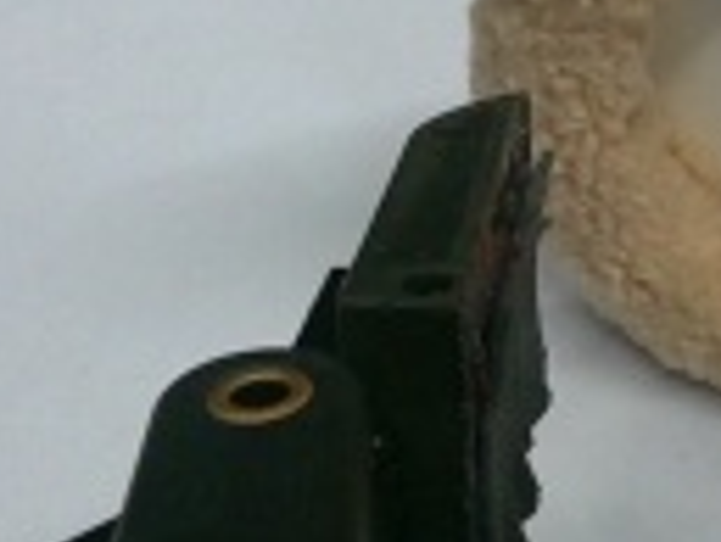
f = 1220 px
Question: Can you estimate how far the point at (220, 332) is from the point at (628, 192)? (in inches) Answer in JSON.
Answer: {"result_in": 3.1}

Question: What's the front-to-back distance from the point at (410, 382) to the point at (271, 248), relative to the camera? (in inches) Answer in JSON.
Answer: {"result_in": 6.0}

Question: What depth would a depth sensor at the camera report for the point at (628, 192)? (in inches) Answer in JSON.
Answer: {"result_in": 6.9}

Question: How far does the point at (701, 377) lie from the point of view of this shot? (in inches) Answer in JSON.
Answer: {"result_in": 7.7}

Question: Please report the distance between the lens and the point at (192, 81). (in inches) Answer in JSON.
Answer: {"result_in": 10.4}

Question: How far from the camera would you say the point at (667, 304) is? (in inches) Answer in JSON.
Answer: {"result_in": 7.2}

